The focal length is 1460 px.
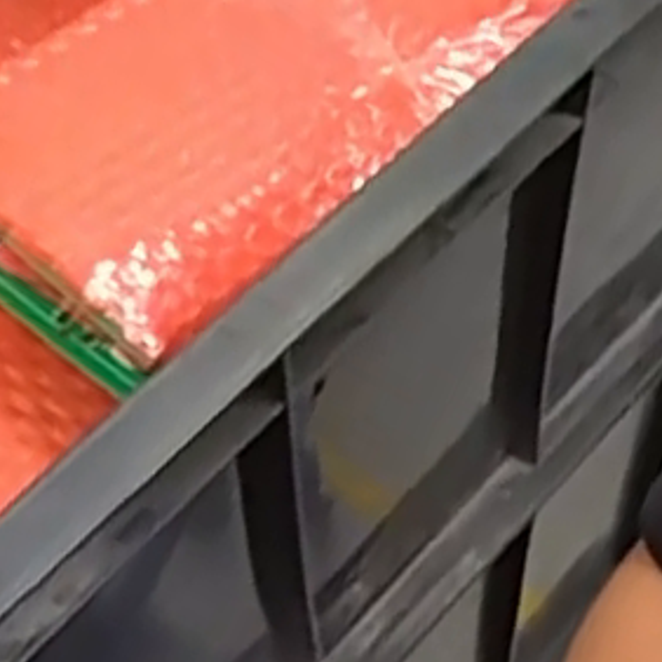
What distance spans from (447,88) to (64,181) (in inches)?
4.17

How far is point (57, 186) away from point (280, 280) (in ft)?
0.276

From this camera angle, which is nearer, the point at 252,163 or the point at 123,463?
the point at 123,463

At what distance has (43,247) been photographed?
373 millimetres

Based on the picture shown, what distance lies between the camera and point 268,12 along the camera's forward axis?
1.420 ft

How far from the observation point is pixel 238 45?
427mm

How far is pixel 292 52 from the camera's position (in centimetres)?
42.1

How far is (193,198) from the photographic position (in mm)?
388

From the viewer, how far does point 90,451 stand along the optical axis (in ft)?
1.021

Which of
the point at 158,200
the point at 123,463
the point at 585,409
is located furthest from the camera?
the point at 585,409

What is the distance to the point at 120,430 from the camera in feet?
1.030

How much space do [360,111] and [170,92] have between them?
5.5 centimetres

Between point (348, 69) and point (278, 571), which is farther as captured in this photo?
point (278, 571)

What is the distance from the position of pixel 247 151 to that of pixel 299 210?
0.081 ft

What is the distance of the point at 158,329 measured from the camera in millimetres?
360

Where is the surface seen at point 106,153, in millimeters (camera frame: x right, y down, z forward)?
(-60, -48, 399)

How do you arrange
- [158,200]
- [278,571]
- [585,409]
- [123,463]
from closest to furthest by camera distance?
[123,463] → [158,200] → [278,571] → [585,409]

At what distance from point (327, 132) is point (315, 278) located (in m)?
0.064

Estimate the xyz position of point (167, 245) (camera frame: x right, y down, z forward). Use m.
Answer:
(-0.042, -0.022, 0.378)

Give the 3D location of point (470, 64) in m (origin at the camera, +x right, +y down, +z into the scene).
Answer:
(0.038, -0.073, 0.403)

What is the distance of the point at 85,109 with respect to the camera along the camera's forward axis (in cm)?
41.3

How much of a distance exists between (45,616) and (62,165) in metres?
0.130
